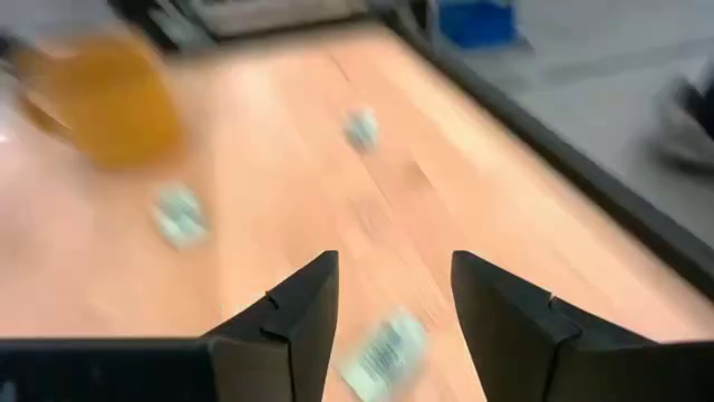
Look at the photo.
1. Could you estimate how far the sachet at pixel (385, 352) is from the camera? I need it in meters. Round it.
0.22
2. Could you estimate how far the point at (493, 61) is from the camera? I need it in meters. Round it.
2.41
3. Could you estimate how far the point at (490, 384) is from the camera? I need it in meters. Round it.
0.08
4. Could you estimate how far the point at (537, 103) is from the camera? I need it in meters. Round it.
2.02
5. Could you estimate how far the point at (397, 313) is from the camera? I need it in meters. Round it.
0.23
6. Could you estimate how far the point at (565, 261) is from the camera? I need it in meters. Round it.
0.26
